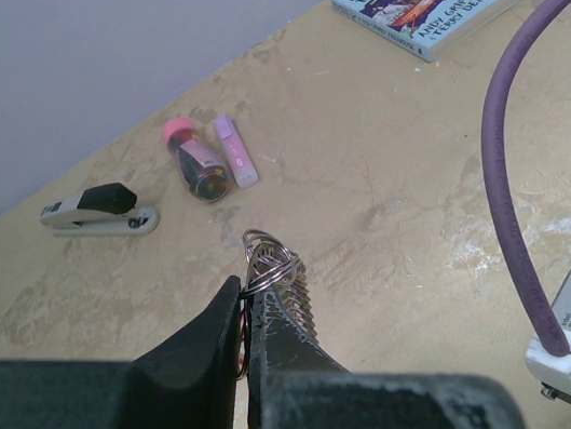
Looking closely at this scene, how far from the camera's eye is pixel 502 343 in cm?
30.2

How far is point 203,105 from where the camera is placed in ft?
1.874

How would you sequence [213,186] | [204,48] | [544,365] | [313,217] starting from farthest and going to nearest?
[204,48] → [213,186] → [313,217] → [544,365]

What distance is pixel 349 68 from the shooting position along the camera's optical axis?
20.34 inches

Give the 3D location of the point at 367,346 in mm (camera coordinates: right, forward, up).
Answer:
(64, 330, -103)

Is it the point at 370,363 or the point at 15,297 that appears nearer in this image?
the point at 370,363

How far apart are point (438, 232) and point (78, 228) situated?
0.407 m

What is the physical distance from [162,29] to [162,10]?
0.078 ft

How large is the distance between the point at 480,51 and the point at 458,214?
213 millimetres

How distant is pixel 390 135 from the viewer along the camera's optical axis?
1.439ft

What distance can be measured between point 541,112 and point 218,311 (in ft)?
1.327

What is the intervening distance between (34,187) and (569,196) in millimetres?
643

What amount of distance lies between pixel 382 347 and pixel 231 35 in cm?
47.3

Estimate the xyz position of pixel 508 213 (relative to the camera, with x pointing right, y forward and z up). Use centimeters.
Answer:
(7.9, 14.9, 0.0)

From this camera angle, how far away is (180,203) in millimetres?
482

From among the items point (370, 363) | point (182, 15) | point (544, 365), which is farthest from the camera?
point (182, 15)

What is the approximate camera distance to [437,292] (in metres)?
0.336

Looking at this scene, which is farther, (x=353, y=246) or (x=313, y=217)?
(x=313, y=217)

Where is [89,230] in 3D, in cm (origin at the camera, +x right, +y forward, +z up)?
(-23.4, 49.2, -1.9)

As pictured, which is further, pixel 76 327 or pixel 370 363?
pixel 76 327

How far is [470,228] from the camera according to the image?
356 mm

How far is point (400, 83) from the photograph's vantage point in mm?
475

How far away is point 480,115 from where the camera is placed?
41.7cm
